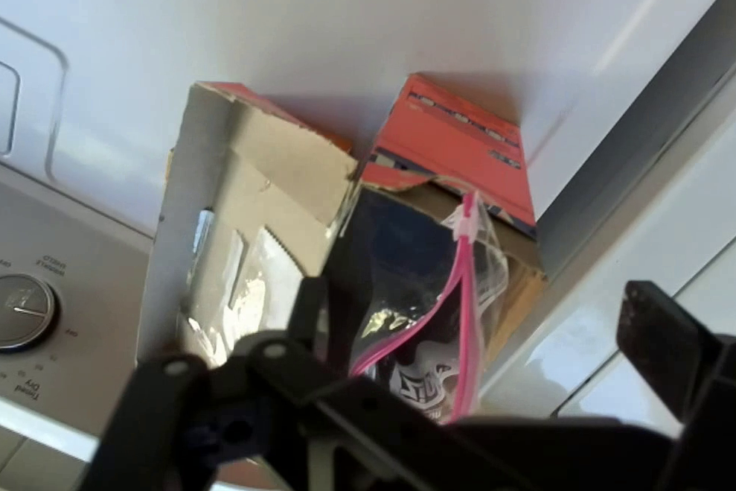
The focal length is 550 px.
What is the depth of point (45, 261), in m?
0.492
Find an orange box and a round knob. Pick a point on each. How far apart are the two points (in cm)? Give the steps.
Orange box: at (442, 138), depth ≈ 34.3 cm
Round knob: at (9, 308), depth ≈ 45.5 cm
Difference in the image plane ≈ 36.6 cm
Depth difference = 45.5 - 34.3 = 11.2 cm
Distance = √(difference in the image plane² + depth difference²) = √(36.6² + 11.2²) = 38.3 cm
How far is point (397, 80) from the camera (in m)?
0.437
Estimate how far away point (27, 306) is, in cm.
45.9
